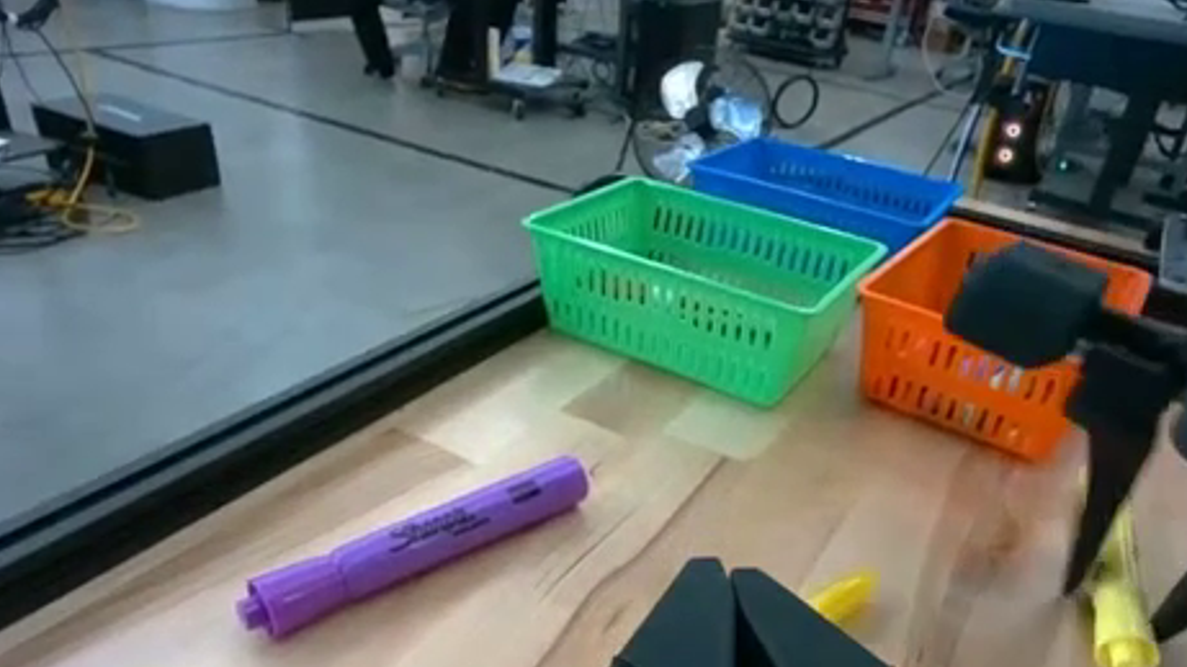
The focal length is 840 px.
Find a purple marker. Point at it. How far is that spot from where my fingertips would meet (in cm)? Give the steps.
Where the fingertips would meet: pixel (738, 601), depth ~ 11.0 cm
Purple marker: pixel (418, 544), depth ~ 26.5 cm
Forward = object depth - fingertip depth = 26.5 - 11.0 = 15.5 cm
Right of the fingertips ~ -8.7 cm
Down from the fingertips ~ 0.9 cm
Straight-line distance = sqrt(forward**2 + right**2 + down**2) = sqrt(15.5**2 + (-8.7)**2 + 0.9**2) = 17.8 cm
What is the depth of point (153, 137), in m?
2.55
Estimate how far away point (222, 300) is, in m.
2.17
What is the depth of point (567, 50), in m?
3.97
